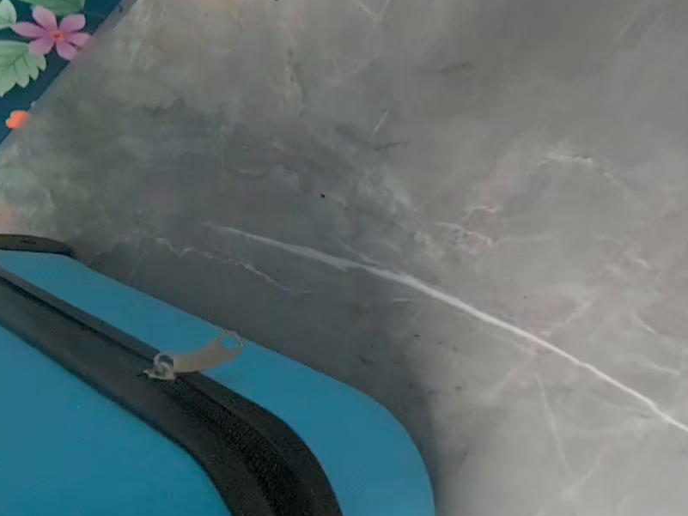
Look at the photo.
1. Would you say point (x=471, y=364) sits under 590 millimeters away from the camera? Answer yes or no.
yes
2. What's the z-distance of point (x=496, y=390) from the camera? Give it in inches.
~9.4 inches
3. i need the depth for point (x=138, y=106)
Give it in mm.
~417 millimeters
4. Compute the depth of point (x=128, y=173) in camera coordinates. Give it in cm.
~42.2 centimeters
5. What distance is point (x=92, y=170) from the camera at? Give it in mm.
~455 millimeters
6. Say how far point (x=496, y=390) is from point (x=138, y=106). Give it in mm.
~315 millimeters
